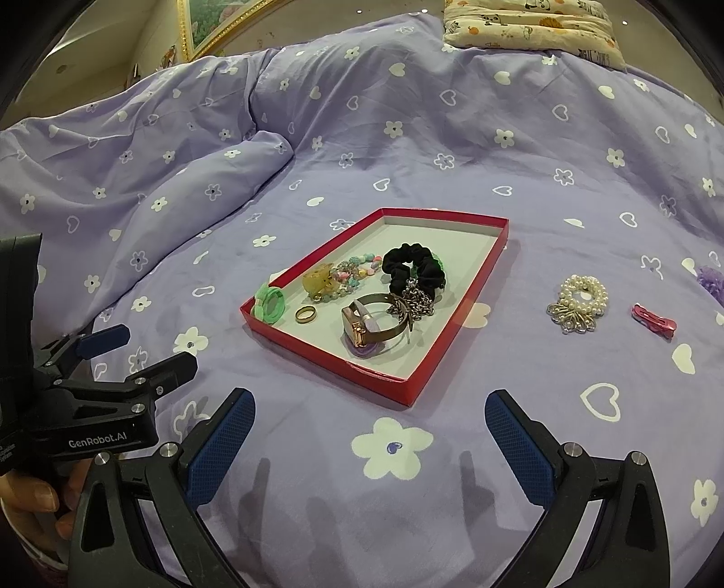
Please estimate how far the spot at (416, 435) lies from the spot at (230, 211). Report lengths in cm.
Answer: My estimate is 69 cm.
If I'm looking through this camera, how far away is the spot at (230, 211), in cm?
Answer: I'd say 62 cm.
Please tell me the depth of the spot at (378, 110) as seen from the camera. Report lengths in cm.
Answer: I'd say 51 cm.
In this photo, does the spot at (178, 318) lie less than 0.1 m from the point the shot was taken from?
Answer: No
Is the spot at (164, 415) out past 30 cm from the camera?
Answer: No
